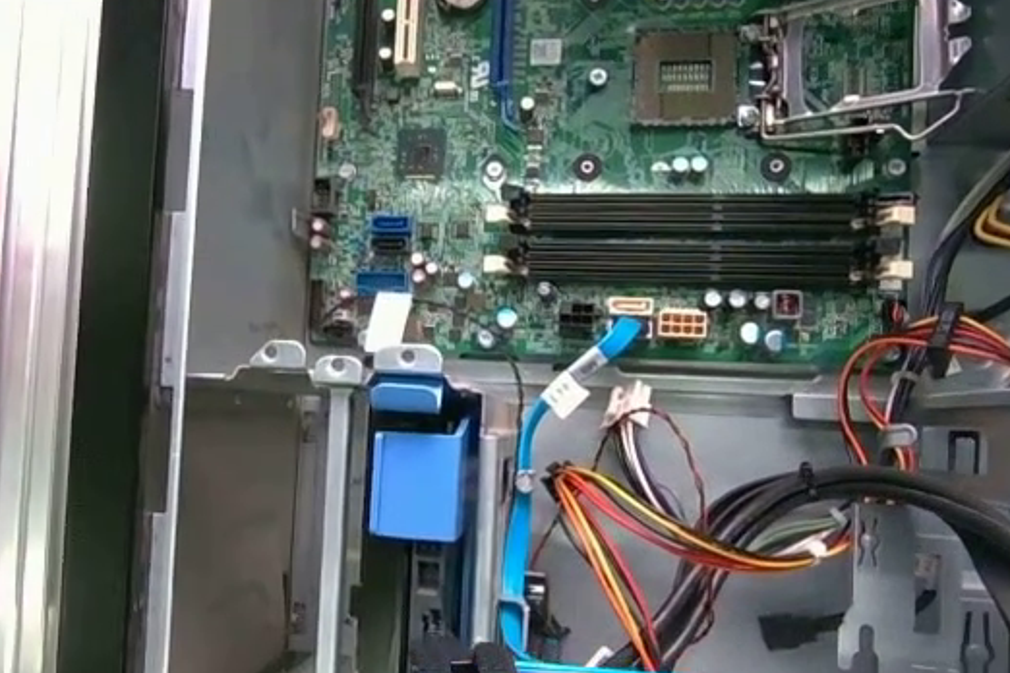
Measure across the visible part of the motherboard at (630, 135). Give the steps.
True size ~ 24.5 cm
Endpoints: (319, 131), (911, 139)
Apparent size = sqrt((911 - 319)**2 + (139 - 131)**2) = 592 px
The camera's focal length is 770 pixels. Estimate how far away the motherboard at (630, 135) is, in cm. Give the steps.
Distance = focal length * true size / apparent size = 770 * 24.5 / 592 = 31.9 cm
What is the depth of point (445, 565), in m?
0.193
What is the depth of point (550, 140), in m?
0.330
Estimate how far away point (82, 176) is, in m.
0.399
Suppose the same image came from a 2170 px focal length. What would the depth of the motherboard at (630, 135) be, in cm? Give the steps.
Distance = focal length * true size / apparent size = 2170 * 24.5 / 592 = 89.8 cm
